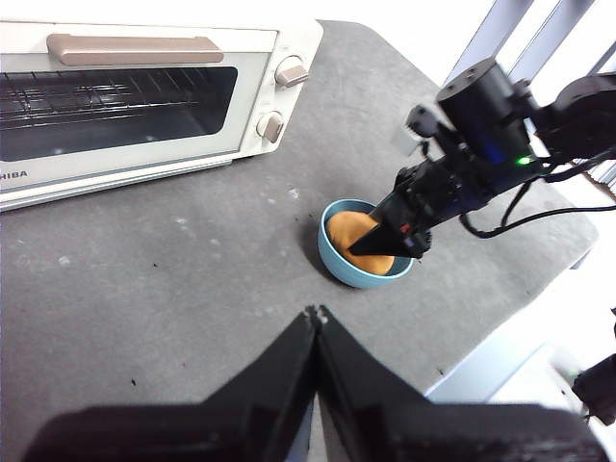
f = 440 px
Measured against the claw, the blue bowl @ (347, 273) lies right.
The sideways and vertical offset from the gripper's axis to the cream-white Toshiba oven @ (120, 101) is 17.8cm left and 4.2cm up.
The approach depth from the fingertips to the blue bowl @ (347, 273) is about 33.7cm.
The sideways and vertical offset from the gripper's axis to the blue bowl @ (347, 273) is 3.6cm right and 14.5cm down.
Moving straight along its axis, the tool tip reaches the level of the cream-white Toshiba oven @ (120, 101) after 31.2cm.
